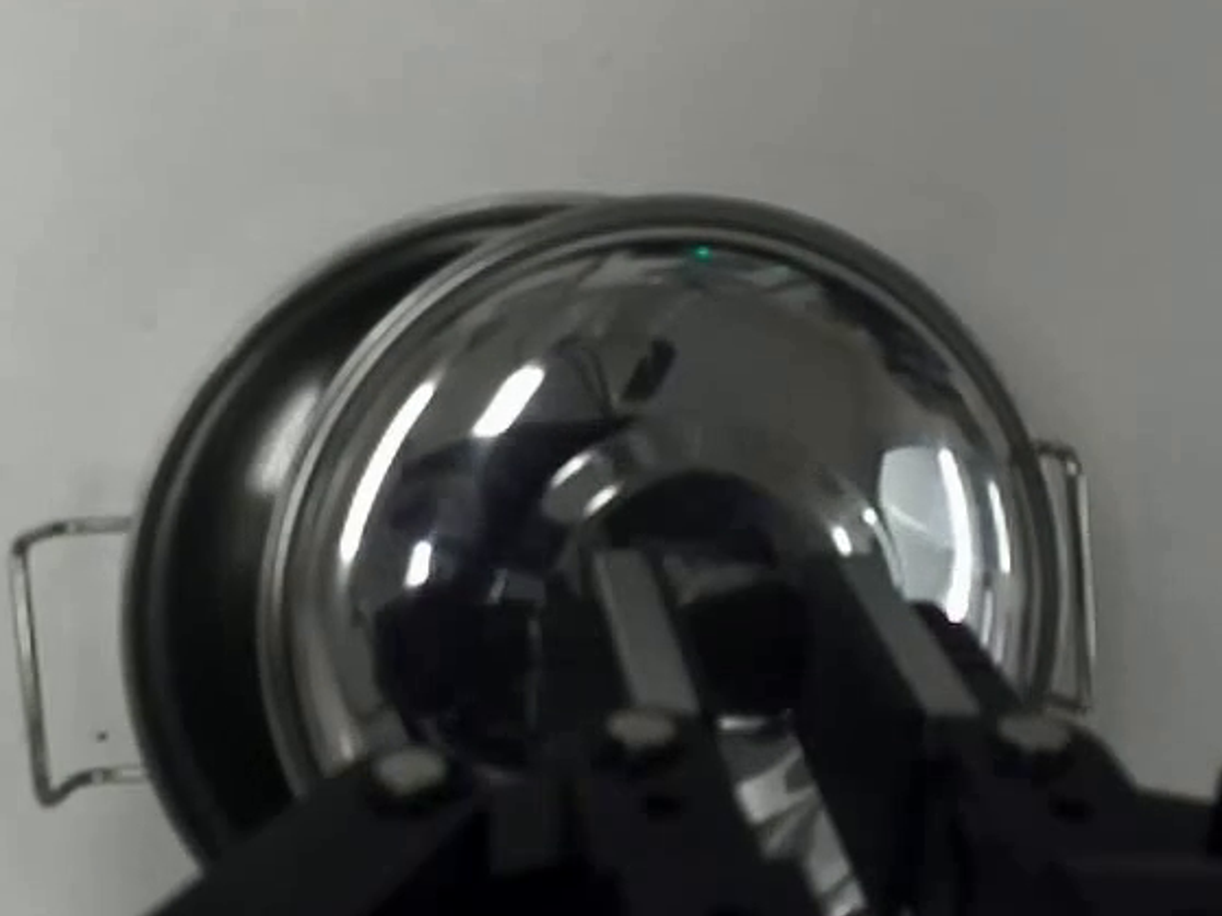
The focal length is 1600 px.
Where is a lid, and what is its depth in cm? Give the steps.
Location: (674, 379)
Opposite edges: (304, 451), (1059, 575)
Size in the image = √((1059 − 304)² + (575 − 451)²) = 765 px
Real size ≈ 9.1 cm
Distance = focal length × real size / size in the image = 1600 × 9.1 / 765 = 19.0 cm
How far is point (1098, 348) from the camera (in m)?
0.225
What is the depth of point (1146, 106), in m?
0.222
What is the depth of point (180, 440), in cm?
19.6
